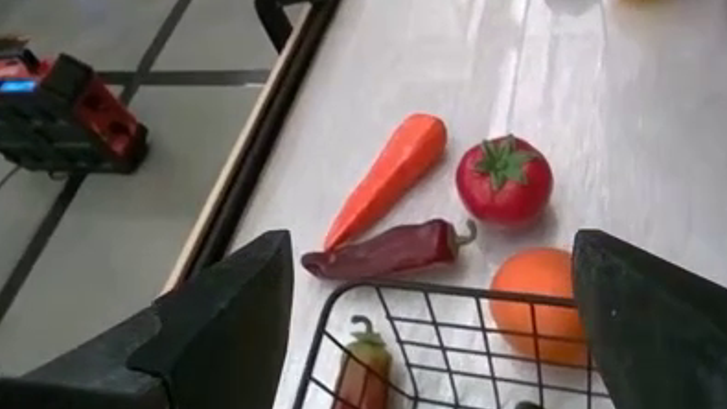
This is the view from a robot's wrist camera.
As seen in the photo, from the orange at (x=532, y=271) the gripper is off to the left.
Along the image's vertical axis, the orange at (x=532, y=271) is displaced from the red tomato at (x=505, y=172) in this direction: down.
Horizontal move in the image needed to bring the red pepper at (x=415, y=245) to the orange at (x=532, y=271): right.
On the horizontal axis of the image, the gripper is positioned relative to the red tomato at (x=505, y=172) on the left.
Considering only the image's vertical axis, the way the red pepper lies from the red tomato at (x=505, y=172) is down.
